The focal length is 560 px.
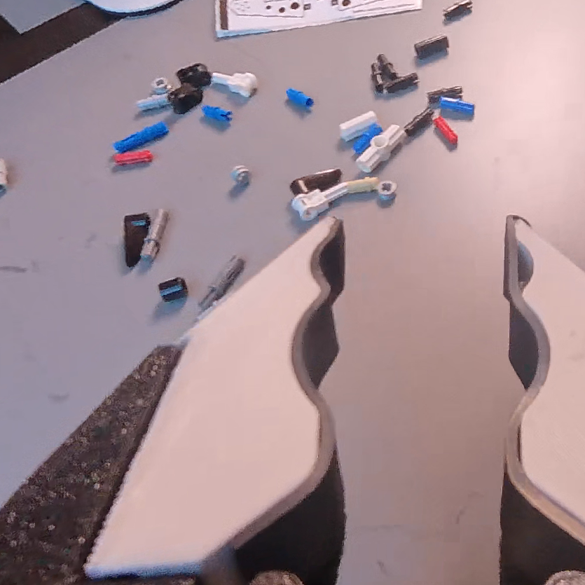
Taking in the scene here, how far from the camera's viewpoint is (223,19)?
1.017 ft

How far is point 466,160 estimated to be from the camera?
0.225m

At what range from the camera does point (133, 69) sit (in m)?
0.311

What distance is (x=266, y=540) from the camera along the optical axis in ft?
0.225
